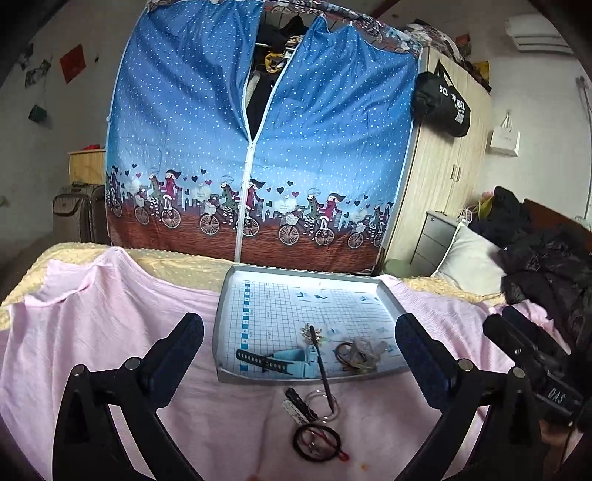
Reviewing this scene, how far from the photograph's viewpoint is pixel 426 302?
487mm

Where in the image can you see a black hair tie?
[316,442]

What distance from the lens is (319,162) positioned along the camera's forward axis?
0.928m

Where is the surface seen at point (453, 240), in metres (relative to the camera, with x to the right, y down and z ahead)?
(0.713, -0.042, 0.864)

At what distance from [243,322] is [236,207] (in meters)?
0.697

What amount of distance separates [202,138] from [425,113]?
1.061 m

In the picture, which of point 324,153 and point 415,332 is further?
point 324,153

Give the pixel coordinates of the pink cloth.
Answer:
(92,315)

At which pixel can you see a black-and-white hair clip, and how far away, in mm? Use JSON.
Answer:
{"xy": [298, 405], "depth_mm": 244}

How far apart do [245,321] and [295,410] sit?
16.9 cm

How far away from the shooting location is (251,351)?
30.7 cm

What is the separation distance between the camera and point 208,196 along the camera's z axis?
91.4cm

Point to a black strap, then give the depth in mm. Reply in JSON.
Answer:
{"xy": [279, 365], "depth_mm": 263}

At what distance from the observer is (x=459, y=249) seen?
0.800 metres

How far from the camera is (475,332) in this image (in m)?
0.400

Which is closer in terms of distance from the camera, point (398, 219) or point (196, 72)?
point (196, 72)

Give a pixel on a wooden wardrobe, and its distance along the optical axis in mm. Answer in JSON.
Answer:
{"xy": [444, 166], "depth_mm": 1094}

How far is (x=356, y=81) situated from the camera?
2.625ft

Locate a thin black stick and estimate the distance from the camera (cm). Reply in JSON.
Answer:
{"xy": [322, 370], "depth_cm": 27.4}

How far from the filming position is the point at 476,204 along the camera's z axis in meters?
1.166

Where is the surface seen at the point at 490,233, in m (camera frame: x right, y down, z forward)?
(0.937, -0.077, 0.801)

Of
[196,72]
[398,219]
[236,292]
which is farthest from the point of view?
[398,219]

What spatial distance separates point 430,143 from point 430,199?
340 millimetres
